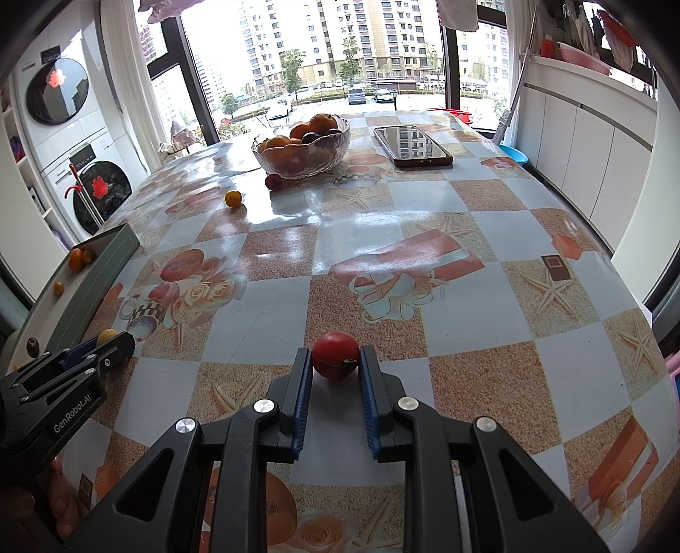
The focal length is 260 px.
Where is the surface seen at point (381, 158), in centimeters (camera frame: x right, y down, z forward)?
(6.0, -16.6, 29.5)

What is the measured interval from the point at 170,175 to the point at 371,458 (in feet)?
2.069

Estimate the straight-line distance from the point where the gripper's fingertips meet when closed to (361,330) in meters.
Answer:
0.024

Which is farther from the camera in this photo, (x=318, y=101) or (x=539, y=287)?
(x=318, y=101)

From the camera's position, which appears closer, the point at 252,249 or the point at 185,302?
the point at 185,302

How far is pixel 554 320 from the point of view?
117mm

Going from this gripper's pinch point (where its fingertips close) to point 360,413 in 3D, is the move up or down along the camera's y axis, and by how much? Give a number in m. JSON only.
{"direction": "down", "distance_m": 0.020}

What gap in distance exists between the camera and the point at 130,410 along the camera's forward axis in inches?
4.82

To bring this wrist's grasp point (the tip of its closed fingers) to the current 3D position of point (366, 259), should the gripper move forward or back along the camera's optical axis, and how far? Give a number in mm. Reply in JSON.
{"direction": "forward", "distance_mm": 48}

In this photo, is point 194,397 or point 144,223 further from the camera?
point 144,223

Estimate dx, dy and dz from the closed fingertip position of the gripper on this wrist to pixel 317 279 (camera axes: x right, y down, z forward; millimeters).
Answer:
(-11, -44, 43)

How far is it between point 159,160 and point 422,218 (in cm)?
197.5

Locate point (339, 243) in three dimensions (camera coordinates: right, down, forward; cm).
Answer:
(0.5, -3.6, 19.3)

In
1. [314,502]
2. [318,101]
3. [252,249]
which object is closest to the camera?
[314,502]

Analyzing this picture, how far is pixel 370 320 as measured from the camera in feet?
0.473

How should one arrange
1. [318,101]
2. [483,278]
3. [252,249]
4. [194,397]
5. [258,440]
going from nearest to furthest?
[258,440]
[194,397]
[483,278]
[252,249]
[318,101]

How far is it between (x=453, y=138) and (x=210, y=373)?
430 mm

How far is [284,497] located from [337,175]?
0.963 feet

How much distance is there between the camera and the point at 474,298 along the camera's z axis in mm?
141

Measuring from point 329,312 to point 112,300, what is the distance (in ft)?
0.777

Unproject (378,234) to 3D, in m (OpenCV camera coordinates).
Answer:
(0.034, -0.043, 0.193)

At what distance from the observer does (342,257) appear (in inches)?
7.18

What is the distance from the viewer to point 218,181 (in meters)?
0.345

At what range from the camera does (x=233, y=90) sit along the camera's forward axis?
6.249 feet

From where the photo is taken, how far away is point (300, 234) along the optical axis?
0.690 ft

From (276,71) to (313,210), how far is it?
2881 mm

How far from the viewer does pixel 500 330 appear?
0.123 metres
